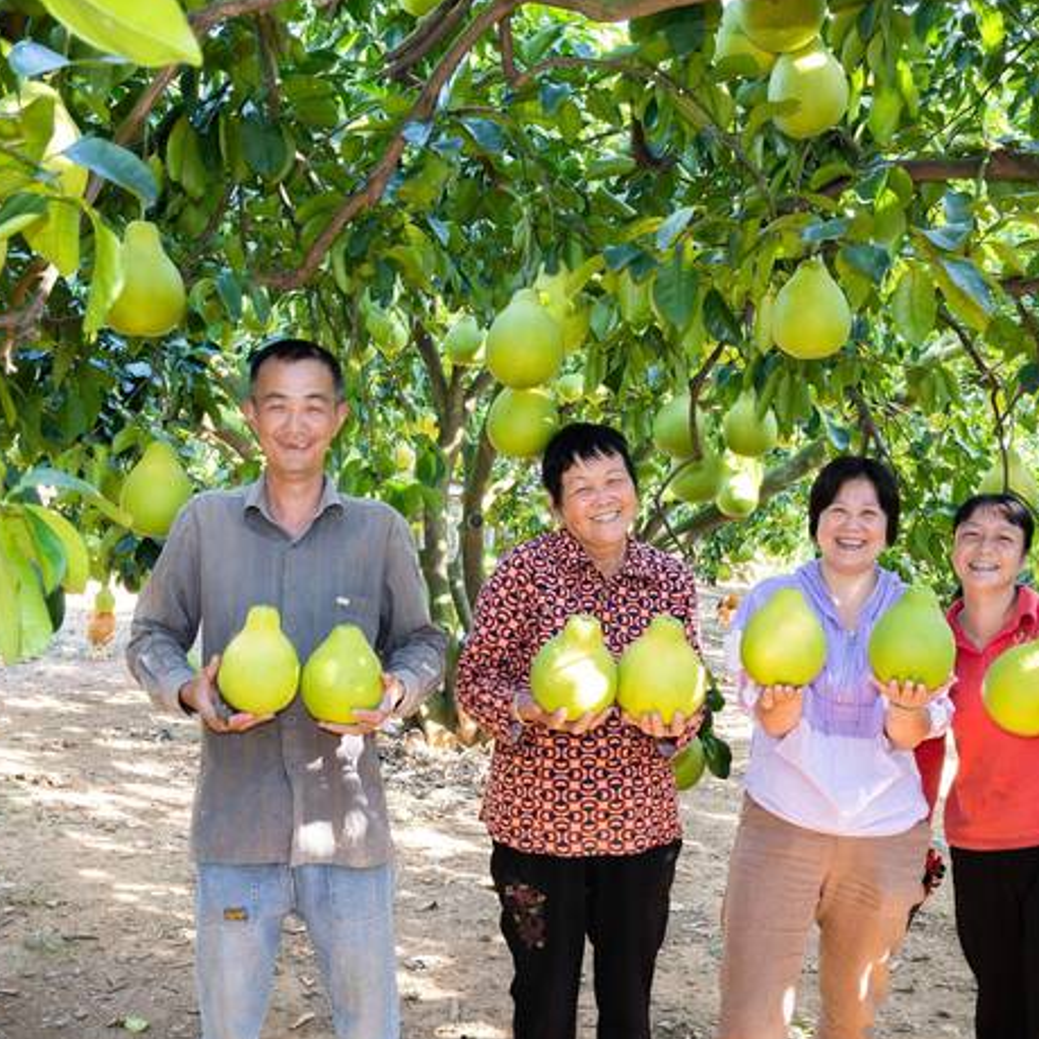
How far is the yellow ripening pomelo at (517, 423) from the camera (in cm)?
294.2
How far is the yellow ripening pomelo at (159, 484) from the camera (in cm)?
275.4
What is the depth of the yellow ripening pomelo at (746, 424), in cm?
333.4
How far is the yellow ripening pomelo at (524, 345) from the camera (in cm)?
230.5
